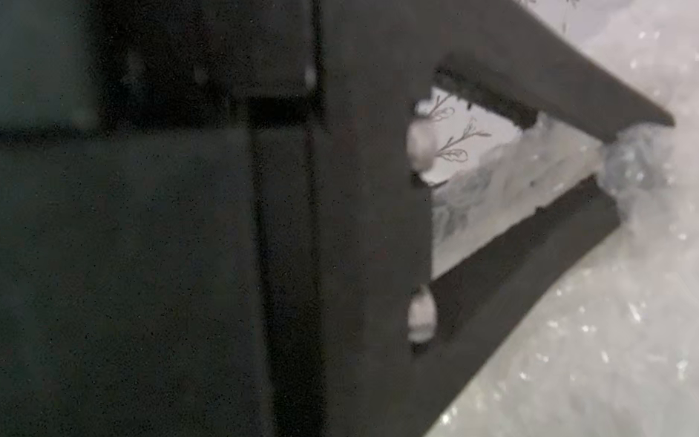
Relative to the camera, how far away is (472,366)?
0.07 metres

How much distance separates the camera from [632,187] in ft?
0.27

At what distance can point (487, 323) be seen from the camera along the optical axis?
0.232 feet

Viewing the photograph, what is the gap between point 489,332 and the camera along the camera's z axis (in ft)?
0.23

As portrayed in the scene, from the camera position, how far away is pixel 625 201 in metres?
0.08

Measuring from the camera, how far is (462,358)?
68 millimetres
